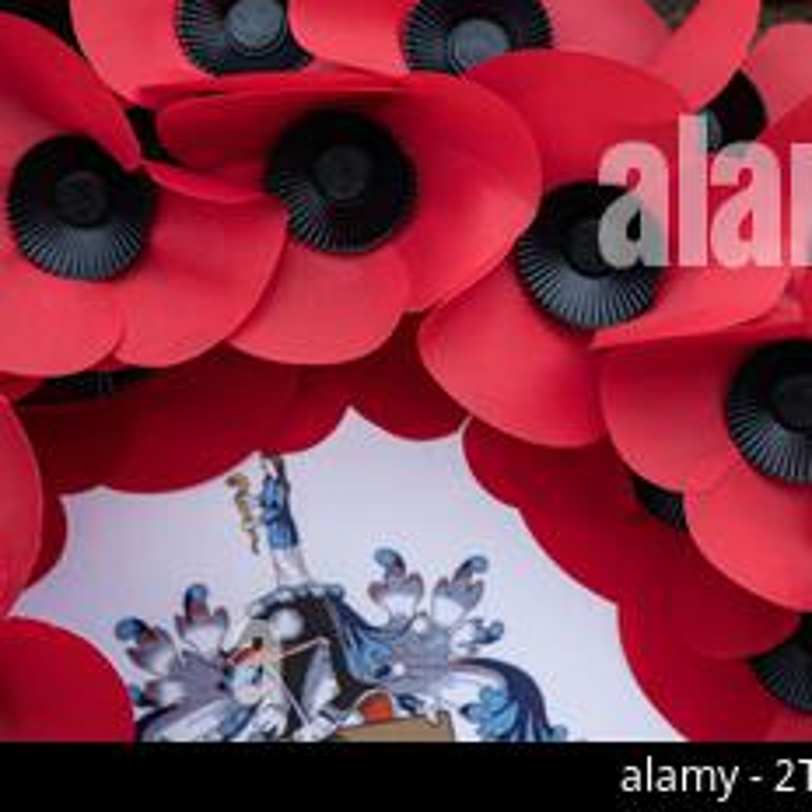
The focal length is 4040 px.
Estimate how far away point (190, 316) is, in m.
0.798
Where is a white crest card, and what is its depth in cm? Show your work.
Pixel: (341, 603)
Endpoints: (54, 568), (621, 652)
Size in the image = sqrt((621 - 54)^2 + (652 - 568)^2) = 573 px
Actual size: about 11.8 cm
Distance from the camera = focal length * actual size / size in the image = 4040 * 11.8 / 573 = 83.2 cm
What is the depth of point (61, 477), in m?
0.825
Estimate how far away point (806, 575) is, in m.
0.801
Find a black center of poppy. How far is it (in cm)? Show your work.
Pixel: (341, 183)
Endpoints: (281, 138), (400, 225)
Size in the image = sqrt((400 - 281)^2 + (225 - 138)^2) = 147 px
Actual size: about 2.9 cm
Distance from the camera = focal length * actual size / size in the image = 4040 * 2.9 / 147 = 79.7 cm
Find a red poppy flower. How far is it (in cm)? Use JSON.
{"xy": [806, 418], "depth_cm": 80.5}
